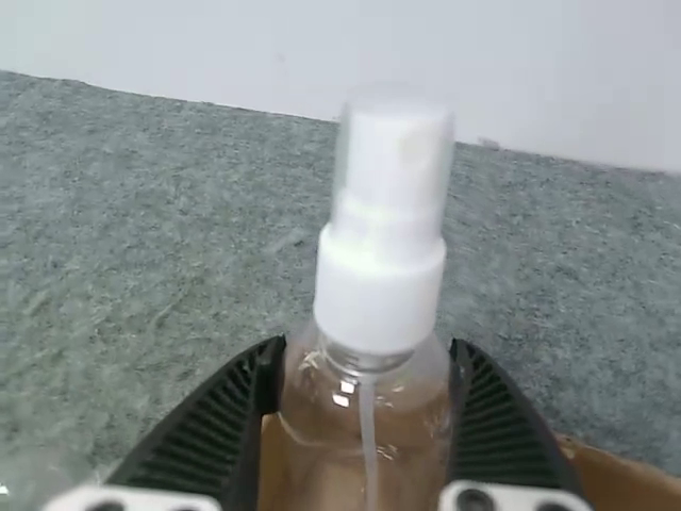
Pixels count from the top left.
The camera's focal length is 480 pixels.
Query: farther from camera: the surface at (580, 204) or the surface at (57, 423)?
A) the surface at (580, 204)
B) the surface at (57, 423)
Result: A) the surface at (580, 204)
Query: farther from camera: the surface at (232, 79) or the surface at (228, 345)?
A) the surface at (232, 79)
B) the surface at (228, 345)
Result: A) the surface at (232, 79)
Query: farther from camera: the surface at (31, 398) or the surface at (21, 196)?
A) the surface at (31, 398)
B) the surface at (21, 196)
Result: B) the surface at (21, 196)
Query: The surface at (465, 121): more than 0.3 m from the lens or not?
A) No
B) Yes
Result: B) Yes
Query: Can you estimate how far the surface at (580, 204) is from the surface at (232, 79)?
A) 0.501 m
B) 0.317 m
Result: B) 0.317 m
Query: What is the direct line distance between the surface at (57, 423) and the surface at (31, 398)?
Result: 0.023 m
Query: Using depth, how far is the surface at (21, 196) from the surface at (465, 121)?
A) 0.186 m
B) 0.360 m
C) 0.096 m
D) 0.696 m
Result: B) 0.360 m
